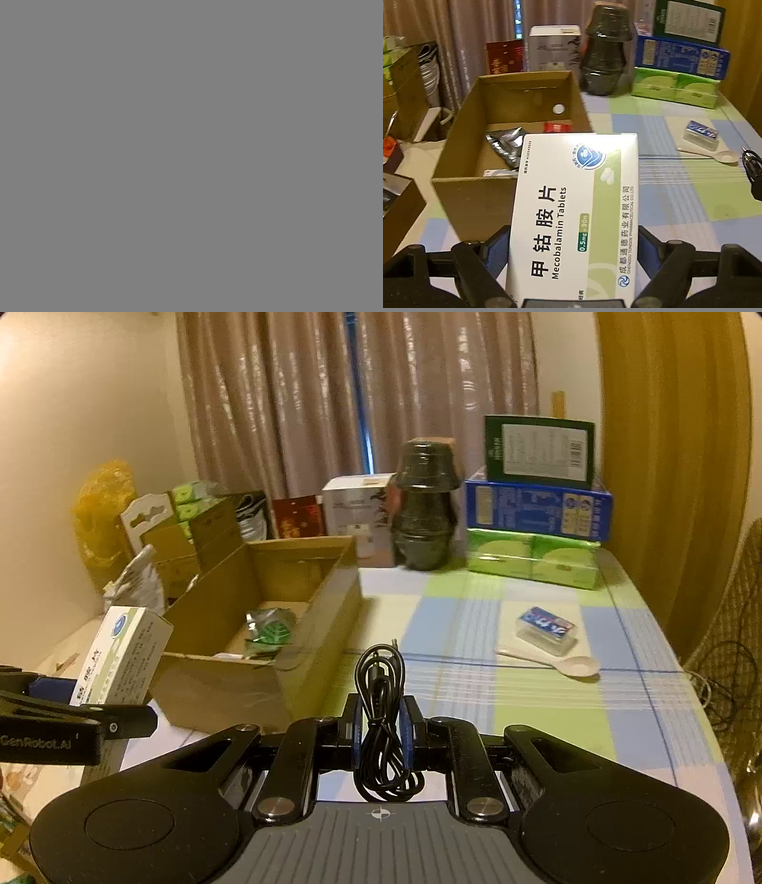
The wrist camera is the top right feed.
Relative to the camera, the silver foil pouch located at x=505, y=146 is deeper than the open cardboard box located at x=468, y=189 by 209 mm.
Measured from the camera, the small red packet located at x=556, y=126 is 554 mm away.
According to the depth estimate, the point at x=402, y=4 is 1292 mm from the camera.
